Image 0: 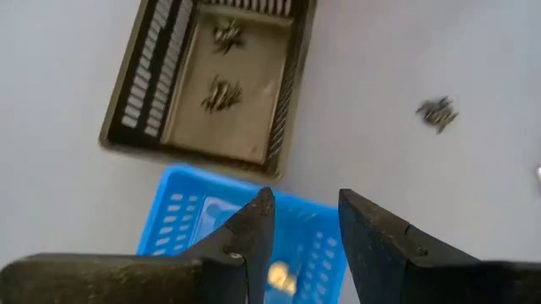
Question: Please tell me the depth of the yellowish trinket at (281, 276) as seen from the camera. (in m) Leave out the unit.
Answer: 0.198

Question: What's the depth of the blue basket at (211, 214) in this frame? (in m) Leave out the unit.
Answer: 0.209

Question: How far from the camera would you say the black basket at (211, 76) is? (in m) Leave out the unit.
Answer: 0.226

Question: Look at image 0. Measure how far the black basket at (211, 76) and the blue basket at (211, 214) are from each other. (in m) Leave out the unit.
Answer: 0.112

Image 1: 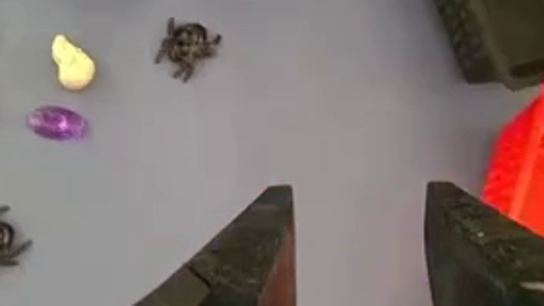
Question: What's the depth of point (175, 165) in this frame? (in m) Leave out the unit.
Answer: 0.286

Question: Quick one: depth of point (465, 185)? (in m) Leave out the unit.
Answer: 0.309

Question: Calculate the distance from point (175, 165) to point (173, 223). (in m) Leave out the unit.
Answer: 0.026

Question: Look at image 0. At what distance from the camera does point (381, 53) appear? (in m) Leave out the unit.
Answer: 0.231

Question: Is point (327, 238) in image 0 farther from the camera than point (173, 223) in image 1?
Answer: Nope.

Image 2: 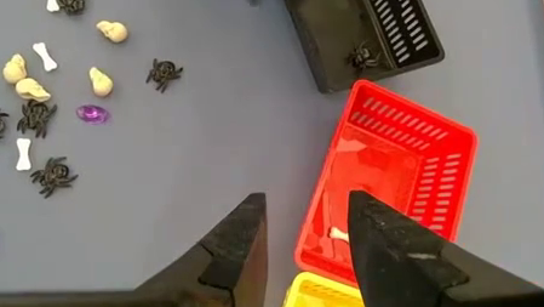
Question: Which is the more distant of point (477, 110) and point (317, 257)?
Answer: point (477, 110)

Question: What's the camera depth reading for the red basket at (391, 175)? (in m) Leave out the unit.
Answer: 0.360

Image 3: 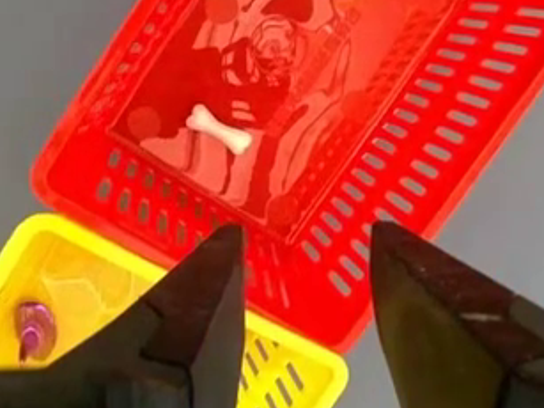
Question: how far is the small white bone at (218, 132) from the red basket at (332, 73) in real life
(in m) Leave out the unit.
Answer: 0.049

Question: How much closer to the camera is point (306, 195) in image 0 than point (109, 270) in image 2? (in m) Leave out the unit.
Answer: 0.085

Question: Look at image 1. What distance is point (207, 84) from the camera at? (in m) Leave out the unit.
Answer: 0.294

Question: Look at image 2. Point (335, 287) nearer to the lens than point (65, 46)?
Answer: Yep.

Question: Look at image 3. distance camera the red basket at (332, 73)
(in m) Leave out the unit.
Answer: 0.218

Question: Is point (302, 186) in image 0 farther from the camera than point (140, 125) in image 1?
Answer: Nope.

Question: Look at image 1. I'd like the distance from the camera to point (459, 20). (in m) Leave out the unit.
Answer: 0.294

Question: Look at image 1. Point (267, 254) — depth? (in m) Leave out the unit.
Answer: 0.078

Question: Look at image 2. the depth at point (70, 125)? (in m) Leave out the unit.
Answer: 0.316

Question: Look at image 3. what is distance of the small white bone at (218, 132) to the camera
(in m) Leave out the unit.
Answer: 0.210

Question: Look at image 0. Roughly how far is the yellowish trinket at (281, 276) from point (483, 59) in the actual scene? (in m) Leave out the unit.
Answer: 0.245

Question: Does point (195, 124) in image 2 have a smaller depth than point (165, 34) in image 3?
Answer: Nope.

